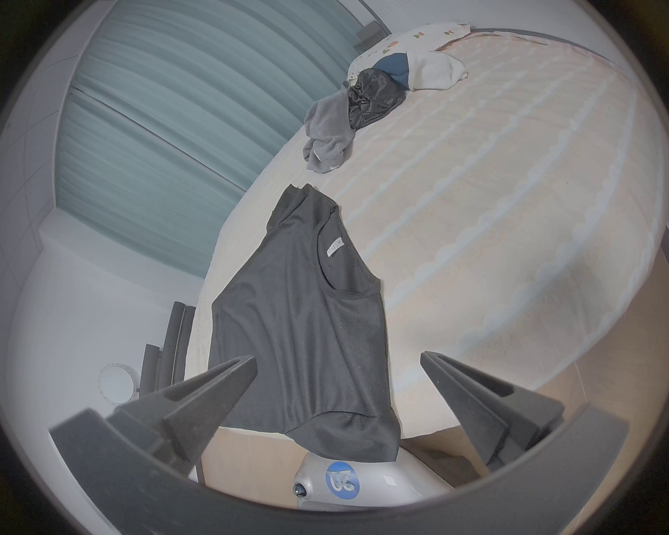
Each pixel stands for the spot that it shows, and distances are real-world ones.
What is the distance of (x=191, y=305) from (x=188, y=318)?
211 millimetres

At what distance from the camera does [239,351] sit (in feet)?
1.179

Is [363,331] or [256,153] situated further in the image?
[256,153]

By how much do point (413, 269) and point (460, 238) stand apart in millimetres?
58

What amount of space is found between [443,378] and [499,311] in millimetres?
99

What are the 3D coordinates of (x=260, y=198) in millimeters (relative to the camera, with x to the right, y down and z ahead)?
(-356, -334, 795)

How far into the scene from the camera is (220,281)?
2.353ft

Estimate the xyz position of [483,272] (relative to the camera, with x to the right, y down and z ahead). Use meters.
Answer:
(0.134, 0.004, 0.134)

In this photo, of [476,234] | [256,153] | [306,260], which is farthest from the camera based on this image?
[256,153]

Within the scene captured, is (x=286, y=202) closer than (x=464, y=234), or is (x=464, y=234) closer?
(x=464, y=234)

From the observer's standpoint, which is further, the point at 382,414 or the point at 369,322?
the point at 369,322

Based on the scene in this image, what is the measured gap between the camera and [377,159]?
11.82 inches

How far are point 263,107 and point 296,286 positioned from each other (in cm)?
152.7

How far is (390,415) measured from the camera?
13.5cm

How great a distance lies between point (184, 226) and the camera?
1631mm

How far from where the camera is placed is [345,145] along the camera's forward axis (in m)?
0.371

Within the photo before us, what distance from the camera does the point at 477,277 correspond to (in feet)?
0.448

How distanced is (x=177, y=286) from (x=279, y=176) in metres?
2.428

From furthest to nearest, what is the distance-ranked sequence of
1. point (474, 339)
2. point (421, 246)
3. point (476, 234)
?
1. point (421, 246)
2. point (476, 234)
3. point (474, 339)

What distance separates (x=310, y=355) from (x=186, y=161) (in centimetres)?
188.1

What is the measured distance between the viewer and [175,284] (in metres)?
1.997

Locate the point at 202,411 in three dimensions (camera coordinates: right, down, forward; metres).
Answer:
(-0.049, 0.053, 0.046)

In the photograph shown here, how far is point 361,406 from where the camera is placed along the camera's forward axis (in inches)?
6.00
